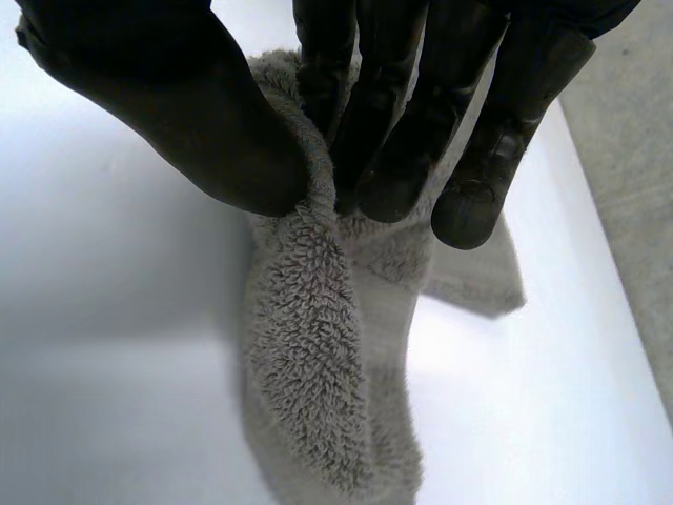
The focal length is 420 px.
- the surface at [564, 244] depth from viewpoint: 47.4 centimeters.
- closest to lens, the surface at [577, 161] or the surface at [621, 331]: The surface at [621, 331].
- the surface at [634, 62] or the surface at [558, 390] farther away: The surface at [634, 62].
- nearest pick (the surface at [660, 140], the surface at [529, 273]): The surface at [529, 273].
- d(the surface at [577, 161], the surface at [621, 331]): 25.9 centimeters.
